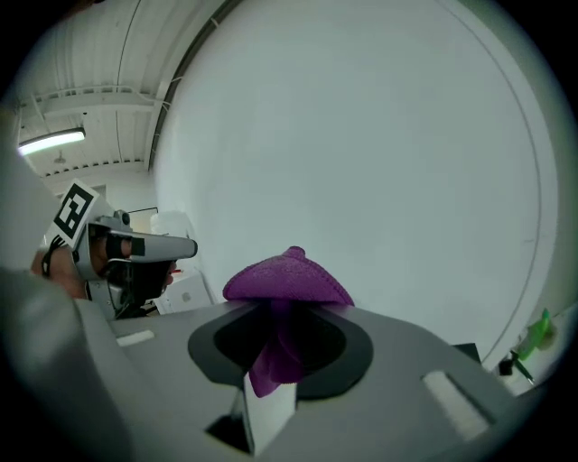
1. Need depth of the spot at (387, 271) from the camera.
That's 24.0 cm.
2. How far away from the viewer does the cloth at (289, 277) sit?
About 9.1 cm.
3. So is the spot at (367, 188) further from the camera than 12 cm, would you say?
yep
